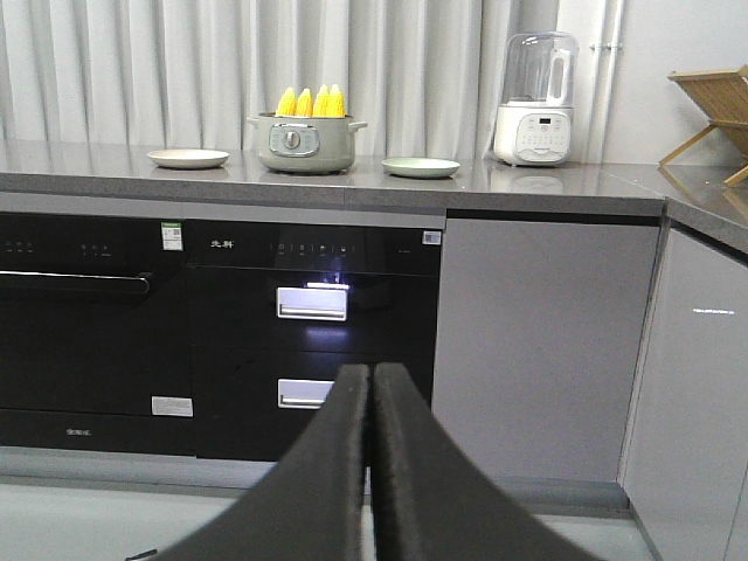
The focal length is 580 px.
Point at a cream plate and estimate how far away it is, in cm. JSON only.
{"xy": [424, 164], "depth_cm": 149.0}
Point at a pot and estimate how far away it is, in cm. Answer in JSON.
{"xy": [302, 145], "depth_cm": 133.4}
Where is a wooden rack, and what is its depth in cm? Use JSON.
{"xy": [718, 92], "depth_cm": 150.9}
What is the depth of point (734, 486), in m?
0.944
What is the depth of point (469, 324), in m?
1.337
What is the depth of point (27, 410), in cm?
145.8
